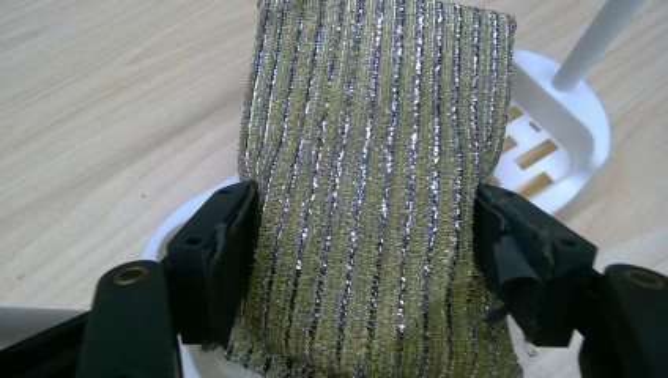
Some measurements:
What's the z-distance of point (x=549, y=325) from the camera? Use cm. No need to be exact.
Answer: Roughly 7 cm.
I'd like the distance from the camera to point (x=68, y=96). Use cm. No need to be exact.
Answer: Roughly 17 cm.
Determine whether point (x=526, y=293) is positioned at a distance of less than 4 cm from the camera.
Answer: No.
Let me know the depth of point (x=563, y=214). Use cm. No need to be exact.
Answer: Roughly 13 cm.
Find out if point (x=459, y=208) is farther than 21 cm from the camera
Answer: No.
